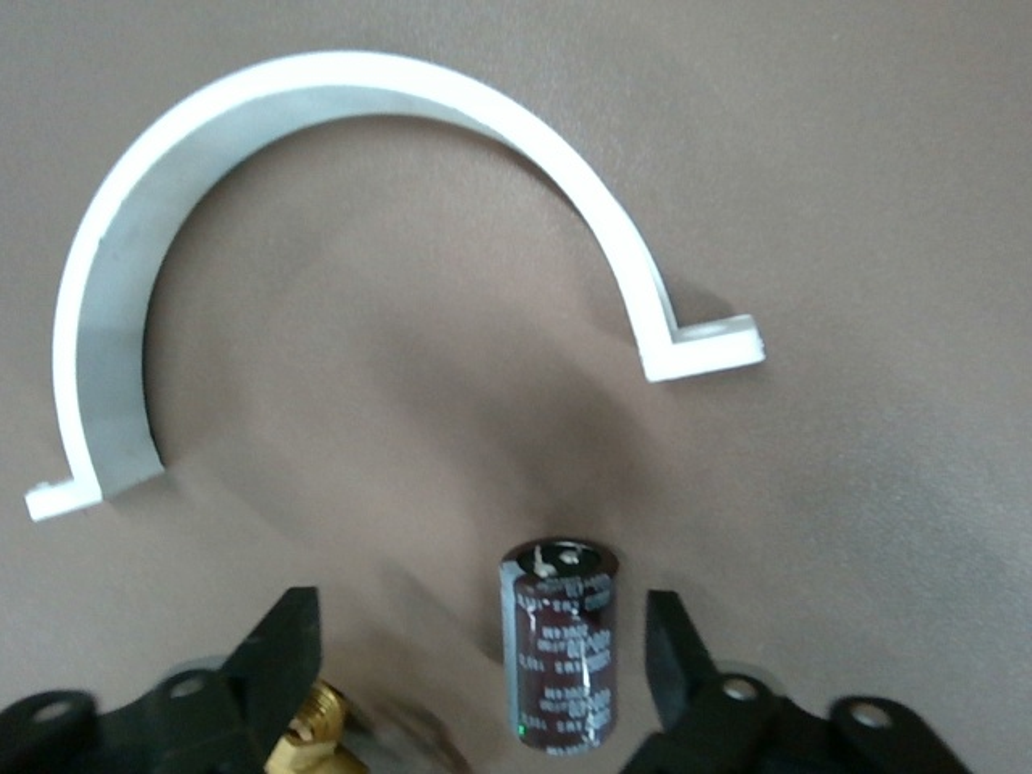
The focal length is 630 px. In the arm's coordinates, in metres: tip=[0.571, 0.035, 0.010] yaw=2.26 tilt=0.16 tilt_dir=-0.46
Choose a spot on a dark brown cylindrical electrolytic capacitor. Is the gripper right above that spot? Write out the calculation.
Dark brown cylindrical electrolytic capacitor: at (557, 579)
Where the gripper would land: (494, 597)
Gap right in the image ≈ 0.020 m
Gap up in the image ≈ 0.018 m
Image right, in the arm's axes = (cos(yaw), sin(yaw)) = (cos(2.26), sin(2.26)) = (-0.636, 0.772)
Image up, in the arm's axes = (-sin(yaw), cos(yaw)) = (-0.772, -0.636)
Move = gap right × image right + gap up × image up = 0.020 × (-0.636, 0.772) + 0.018 × (-0.772, -0.636) = (-0.027, 0.004) m
Target = tip + move = (0.571, 0.035) + (-0.027, 0.004) = (0.544, 0.039) m
Length of the move = √((-0.027)² + 0.004²) = 0.027 m
Lined up (within 0.02 m)? 0.027 ≥ 0.02, so no
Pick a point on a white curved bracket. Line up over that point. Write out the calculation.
White curved bracket: at (278, 97)
Where the gripper would land: (494, 597)
Gap right in the image ≈ -0.044 m
Gap up in the image ≈ 0.134 m
Image right, in the arm's axes = (cos(yaw), sin(yaw)) = (cos(2.26), sin(2.26)) = (-0.636, 0.772)
Image up, in the arm's axes = (-sin(yaw), cos(yaw)) = (-0.772, -0.636)
Move = gap right × image right + gap up × image up = -0.044 × (-0.636, 0.772) + 0.134 × (-0.772, -0.636) = (-0.075, -0.119) m
Target = tip + move = (0.571, 0.035) + (-0.075, -0.119) = (0.496, -0.084) m
Length of the move = √((-0.075)² + (-0.119)²) = 0.141 m
Lined up before the move (within 0.02 m)? 0.141 ≥ 0.02, so no
